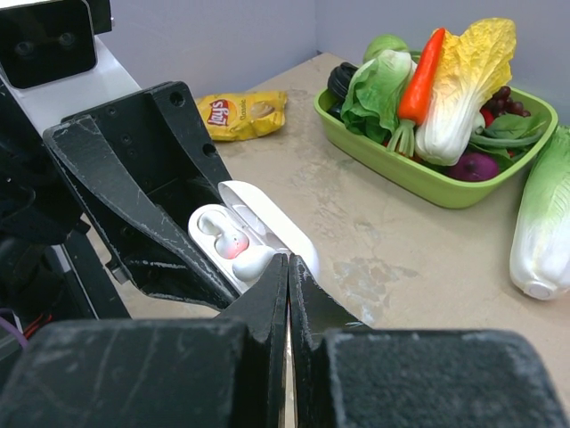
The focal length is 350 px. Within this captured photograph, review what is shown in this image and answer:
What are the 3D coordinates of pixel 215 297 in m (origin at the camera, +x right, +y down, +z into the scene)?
(-0.036, 0.036, 0.163)

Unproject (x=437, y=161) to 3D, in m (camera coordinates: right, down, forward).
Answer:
(0.219, -0.086, 0.524)

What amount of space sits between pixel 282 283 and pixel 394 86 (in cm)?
48.9

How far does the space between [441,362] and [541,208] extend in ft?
1.717

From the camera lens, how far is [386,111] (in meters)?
0.508

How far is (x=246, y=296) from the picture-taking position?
0.096 m

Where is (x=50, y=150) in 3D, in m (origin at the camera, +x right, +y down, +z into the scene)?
(-0.110, -0.031, 0.158)

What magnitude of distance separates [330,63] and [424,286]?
0.625 meters

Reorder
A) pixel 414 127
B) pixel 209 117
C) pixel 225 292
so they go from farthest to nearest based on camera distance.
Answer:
pixel 209 117
pixel 414 127
pixel 225 292

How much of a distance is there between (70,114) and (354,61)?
0.806 meters

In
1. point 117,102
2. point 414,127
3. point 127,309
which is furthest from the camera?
point 414,127

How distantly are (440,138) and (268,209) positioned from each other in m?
0.418

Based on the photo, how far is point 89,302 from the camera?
49.9 centimetres

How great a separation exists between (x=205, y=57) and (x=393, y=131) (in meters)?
0.469

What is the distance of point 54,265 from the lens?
0.528m

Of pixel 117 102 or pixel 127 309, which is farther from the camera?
pixel 127 309

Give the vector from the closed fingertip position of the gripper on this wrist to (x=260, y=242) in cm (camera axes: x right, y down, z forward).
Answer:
(-1.3, -0.8, 1.0)

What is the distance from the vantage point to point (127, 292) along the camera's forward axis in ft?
1.644

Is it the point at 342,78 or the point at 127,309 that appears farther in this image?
the point at 342,78

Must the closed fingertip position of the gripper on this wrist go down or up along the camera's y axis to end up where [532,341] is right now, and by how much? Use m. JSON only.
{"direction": "down", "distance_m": 0.126}

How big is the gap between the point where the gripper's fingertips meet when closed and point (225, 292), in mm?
32

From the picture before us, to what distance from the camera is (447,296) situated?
45.5 cm

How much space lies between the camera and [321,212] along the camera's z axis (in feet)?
1.852

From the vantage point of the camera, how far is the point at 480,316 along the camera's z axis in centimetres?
43.4

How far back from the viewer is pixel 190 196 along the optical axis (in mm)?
205

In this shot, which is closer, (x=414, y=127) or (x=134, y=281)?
(x=134, y=281)

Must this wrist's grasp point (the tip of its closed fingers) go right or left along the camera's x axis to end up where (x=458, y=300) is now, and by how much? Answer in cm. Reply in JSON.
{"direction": "right", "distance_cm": 21.7}
